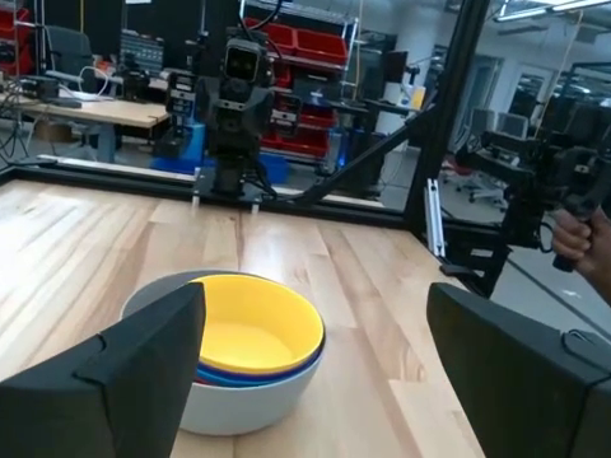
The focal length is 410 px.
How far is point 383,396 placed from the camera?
1.186 ft

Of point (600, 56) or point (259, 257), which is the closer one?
point (259, 257)

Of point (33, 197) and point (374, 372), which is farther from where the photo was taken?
point (33, 197)

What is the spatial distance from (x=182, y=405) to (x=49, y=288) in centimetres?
39.7

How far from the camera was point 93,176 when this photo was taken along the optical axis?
0.740m

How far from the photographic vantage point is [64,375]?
5.8 cm

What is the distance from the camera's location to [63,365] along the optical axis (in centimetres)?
6.1

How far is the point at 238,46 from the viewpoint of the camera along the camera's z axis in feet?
1.785

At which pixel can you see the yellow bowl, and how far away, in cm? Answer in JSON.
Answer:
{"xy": [252, 332], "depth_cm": 38.1}

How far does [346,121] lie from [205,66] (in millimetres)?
4113

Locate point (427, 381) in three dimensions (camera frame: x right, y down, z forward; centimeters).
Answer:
(11.4, 14.4, 39.5)

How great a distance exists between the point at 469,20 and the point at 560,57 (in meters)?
4.389

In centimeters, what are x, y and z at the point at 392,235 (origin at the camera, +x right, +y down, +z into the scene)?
(17.0, 1.4, 82.6)

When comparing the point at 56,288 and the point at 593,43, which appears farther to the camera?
the point at 593,43

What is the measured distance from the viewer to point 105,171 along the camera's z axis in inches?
30.56

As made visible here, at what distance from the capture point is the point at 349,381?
1.215ft

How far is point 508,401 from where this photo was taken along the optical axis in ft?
0.254

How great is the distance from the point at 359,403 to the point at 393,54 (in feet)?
14.763
